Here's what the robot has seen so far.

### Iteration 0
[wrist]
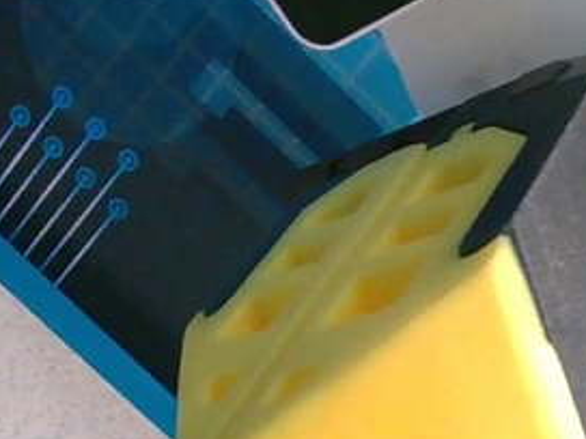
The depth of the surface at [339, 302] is 9 cm.
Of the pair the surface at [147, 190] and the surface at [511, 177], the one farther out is the surface at [147, 190].
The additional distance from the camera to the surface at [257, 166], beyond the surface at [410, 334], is 61 cm.

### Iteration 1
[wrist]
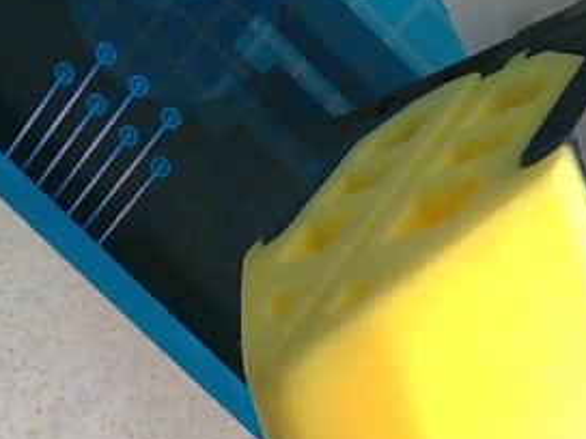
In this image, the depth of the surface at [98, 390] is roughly 61 cm.
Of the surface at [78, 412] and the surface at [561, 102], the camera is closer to the surface at [561, 102].
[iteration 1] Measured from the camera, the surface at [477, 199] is 8 cm away.
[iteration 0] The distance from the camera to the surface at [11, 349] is 65 cm.
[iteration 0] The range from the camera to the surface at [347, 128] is 66 cm.
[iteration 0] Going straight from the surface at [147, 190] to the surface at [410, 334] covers 65 cm.
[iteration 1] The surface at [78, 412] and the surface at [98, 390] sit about 3 cm from each other.
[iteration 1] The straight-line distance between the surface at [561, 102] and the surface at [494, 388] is 3 cm.
